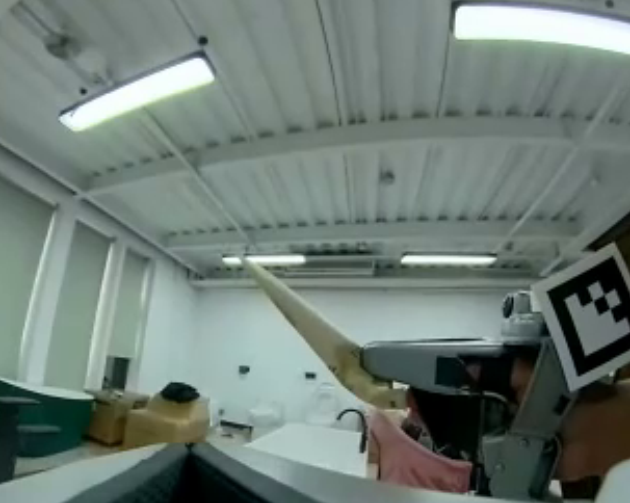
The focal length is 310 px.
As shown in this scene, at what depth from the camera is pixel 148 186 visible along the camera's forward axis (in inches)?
125.33

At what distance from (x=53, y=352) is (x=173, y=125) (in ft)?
9.27

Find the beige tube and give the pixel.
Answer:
[323,333]

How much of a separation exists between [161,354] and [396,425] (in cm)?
382.5

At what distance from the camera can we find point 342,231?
414.0 centimetres

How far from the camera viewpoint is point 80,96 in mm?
1910

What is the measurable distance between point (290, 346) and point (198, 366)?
1.70 meters

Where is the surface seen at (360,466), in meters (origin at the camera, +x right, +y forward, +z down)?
(0.385, 1.843, 1.344)

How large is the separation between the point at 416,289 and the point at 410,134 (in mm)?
3065

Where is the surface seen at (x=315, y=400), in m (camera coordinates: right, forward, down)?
(0.107, 4.682, 2.271)

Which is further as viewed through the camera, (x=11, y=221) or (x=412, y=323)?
(x=412, y=323)

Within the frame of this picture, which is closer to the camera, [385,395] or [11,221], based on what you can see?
[385,395]

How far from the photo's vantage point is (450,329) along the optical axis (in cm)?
486.9

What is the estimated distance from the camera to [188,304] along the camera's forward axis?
514.2 centimetres

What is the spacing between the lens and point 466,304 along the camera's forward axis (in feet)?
16.24

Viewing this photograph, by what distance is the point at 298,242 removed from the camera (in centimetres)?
419.6

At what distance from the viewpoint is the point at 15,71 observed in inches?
58.85
